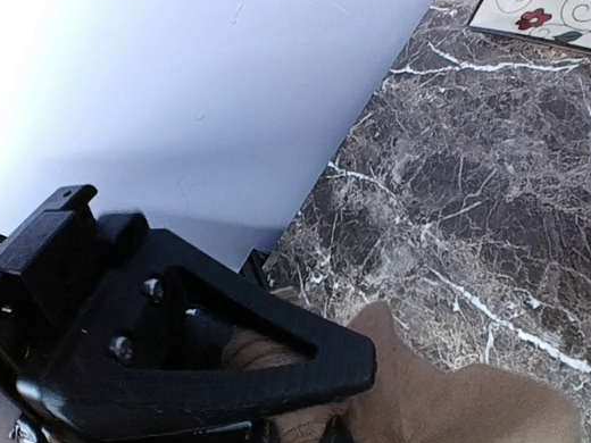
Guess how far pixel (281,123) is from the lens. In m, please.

Approximately 0.564 m

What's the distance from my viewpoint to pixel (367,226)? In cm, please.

Approximately 43.5 cm

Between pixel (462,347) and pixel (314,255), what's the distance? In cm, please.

Approximately 25.1 cm

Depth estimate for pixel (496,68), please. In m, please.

Approximately 0.351 m

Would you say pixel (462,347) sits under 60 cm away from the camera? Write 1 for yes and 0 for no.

1

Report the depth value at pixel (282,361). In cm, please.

Approximately 10.3 cm

